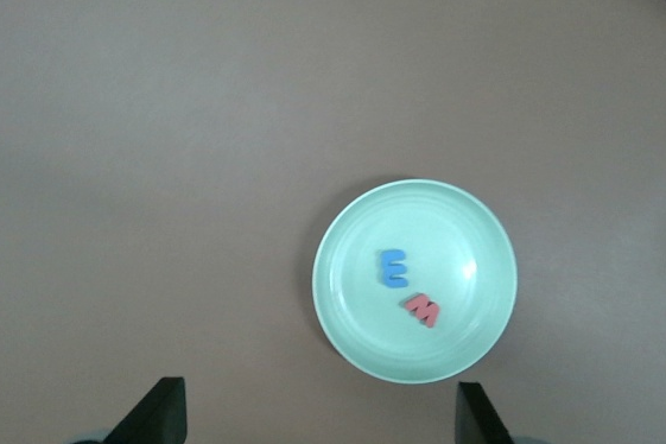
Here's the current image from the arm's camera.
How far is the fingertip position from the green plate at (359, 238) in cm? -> 30.5 cm
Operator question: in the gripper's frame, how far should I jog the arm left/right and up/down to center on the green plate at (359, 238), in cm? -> right: 1.9 cm and up: 2.8 cm
